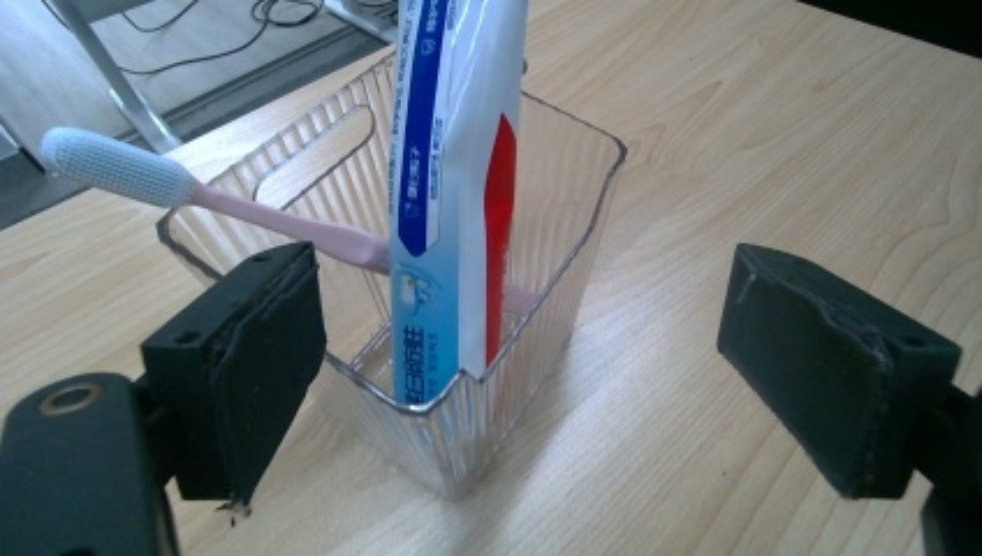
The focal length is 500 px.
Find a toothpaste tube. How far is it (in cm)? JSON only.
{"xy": [462, 35], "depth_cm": 14.3}
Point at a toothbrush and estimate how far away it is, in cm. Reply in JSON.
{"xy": [114, 167], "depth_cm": 11.4}
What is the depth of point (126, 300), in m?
0.259
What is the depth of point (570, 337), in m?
0.238
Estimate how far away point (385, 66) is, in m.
0.175
